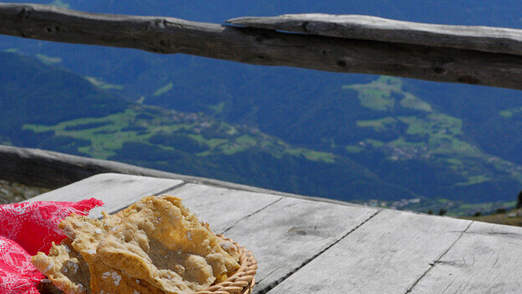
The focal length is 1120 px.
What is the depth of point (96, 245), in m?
0.881
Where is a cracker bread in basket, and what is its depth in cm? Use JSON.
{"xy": [136, 256], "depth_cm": 86.7}
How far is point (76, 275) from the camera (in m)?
0.891
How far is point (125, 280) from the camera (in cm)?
88.1
